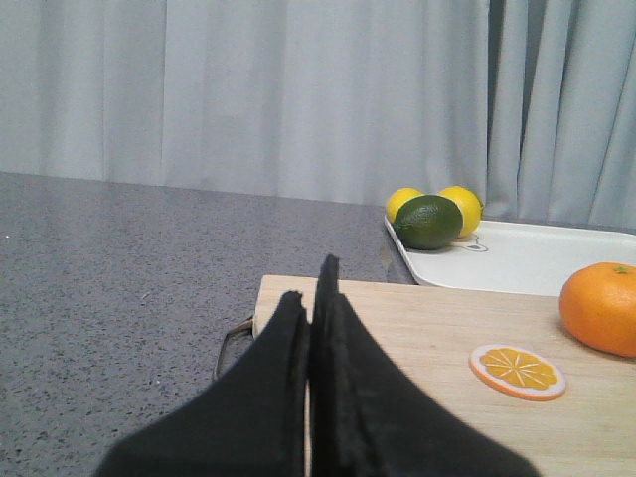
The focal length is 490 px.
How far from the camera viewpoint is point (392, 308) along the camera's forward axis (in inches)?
15.23

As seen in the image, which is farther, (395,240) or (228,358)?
(395,240)

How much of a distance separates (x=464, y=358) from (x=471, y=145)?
0.522 metres

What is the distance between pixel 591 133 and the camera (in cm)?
76.4

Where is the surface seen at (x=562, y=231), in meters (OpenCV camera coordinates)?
(0.356, 0.021, 0.715)

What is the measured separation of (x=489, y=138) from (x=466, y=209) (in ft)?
0.698

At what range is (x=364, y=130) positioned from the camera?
30.19 inches

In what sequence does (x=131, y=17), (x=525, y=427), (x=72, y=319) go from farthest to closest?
(x=131, y=17), (x=72, y=319), (x=525, y=427)

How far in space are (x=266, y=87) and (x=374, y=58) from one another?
16.8 centimetres

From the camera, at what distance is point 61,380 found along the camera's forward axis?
0.285 m

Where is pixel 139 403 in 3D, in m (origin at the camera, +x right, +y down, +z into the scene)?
(-0.098, 0.103, 0.270)

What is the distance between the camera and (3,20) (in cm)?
69.1

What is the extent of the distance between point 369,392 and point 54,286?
40.0 centimetres

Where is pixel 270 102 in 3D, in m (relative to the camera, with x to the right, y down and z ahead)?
(-0.074, -0.174, 0.747)

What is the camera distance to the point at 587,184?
31.17 inches

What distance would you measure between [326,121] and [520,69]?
29.7 centimetres

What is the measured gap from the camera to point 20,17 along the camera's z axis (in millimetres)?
691

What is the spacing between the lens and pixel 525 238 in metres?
0.685

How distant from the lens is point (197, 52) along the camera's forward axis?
0.718 m

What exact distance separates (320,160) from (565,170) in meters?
0.392

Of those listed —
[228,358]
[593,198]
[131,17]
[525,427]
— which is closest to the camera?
[525,427]

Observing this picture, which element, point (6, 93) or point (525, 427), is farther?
point (6, 93)

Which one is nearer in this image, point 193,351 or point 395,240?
point 193,351
